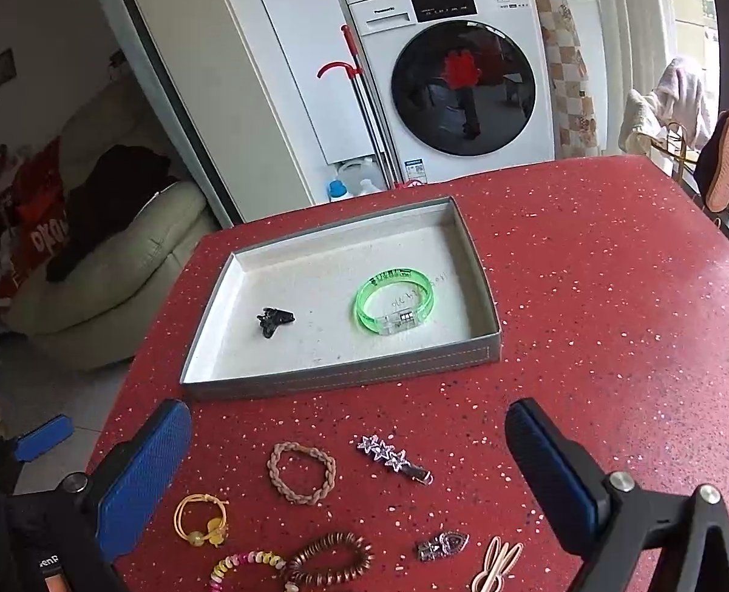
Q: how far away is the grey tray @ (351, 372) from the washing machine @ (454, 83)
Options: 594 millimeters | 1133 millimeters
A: 1133 millimeters
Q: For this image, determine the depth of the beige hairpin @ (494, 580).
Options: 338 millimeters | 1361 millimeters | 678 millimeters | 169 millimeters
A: 169 millimeters
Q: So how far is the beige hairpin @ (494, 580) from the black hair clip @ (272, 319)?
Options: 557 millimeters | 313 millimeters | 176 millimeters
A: 313 millimeters
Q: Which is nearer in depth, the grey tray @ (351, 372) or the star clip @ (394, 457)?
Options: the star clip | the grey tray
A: the star clip
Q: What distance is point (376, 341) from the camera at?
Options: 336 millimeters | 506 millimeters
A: 336 millimeters
